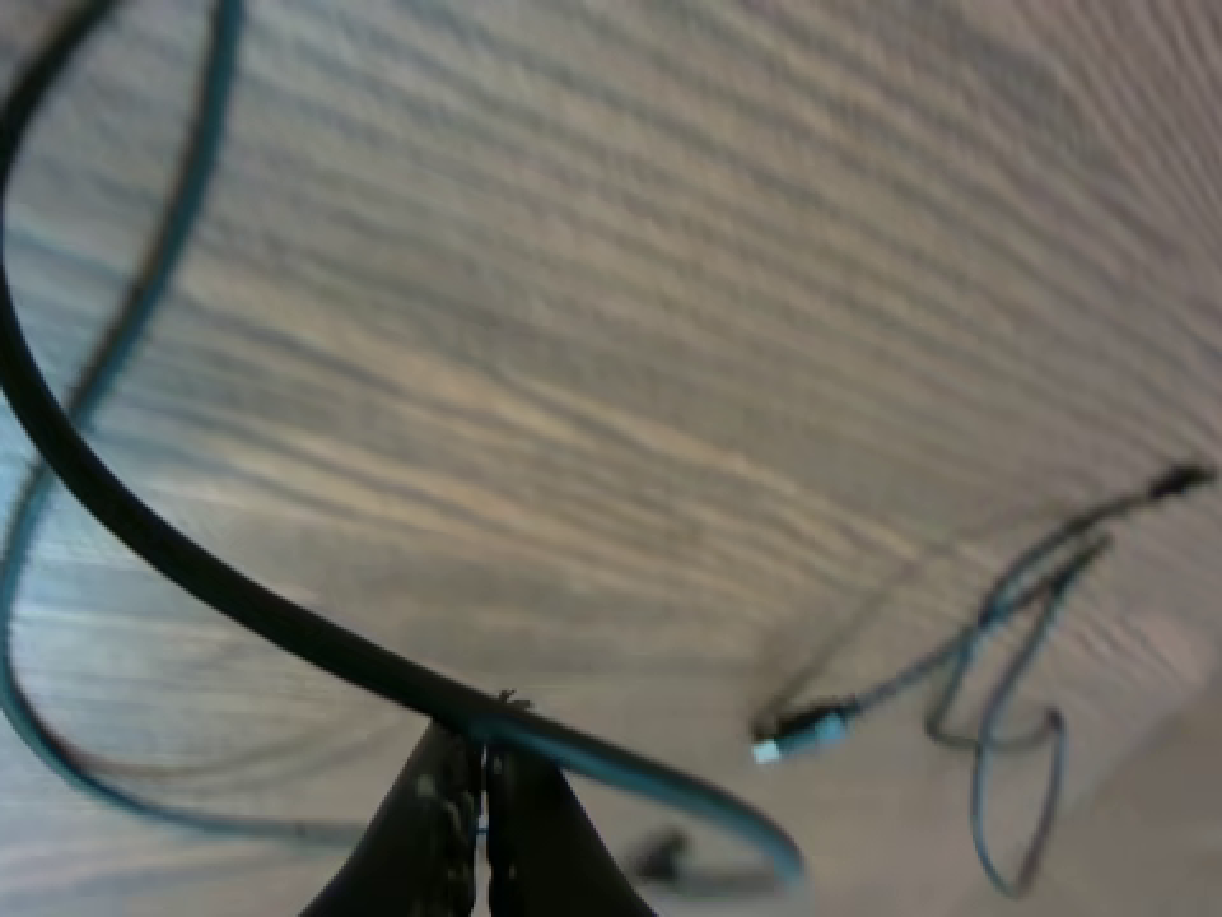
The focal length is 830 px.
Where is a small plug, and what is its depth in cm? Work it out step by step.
Pixel: (808, 727)
Edges: (755, 744), (853, 714)
Apparent size = √((853 − 755)² + (744 − 714)²) = 102 px
True size ≈ 4.2 cm
Depth = focal length × true size ÷ apparent size = 830 × 4.2 ÷ 102 = 34.2 cm
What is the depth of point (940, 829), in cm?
54.2
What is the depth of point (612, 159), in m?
0.165
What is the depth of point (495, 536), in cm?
21.4
